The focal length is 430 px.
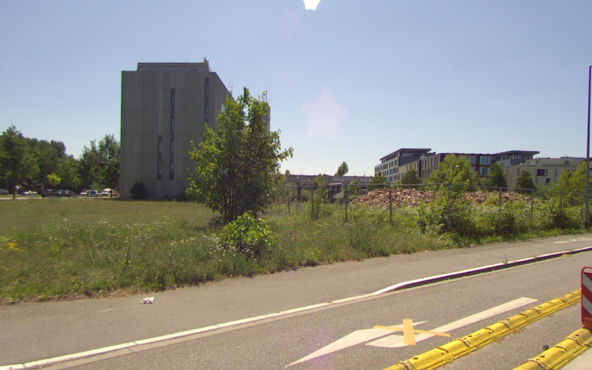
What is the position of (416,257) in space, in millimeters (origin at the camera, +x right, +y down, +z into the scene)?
(3011, 1737, 10763)

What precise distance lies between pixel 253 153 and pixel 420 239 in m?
7.21

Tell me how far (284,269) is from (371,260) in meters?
2.40

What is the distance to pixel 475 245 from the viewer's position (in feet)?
45.0

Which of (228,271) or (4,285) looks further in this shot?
(228,271)

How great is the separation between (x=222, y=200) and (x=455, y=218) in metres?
8.27

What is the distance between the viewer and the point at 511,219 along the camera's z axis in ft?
56.3

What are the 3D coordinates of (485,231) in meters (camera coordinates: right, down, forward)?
(6.91, 1.64, 15.78)

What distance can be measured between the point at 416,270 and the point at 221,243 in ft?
13.3

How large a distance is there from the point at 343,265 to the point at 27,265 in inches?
233

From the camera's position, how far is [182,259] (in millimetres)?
7951

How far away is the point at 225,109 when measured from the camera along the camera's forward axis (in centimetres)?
1691

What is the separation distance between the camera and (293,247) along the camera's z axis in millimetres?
9769

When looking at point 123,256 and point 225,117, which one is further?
point 225,117

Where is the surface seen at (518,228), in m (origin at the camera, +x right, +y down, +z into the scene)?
(8.93, 1.67, 17.40)

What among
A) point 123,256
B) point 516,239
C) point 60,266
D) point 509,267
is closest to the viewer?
point 60,266

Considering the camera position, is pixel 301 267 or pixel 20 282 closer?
pixel 20 282

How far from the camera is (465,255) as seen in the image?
11328mm

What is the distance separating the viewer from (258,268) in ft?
27.3

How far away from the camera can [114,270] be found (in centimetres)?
722

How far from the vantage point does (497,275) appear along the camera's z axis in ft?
29.0

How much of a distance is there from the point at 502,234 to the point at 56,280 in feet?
50.5

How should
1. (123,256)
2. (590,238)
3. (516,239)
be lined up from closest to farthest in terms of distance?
(123,256) → (516,239) → (590,238)
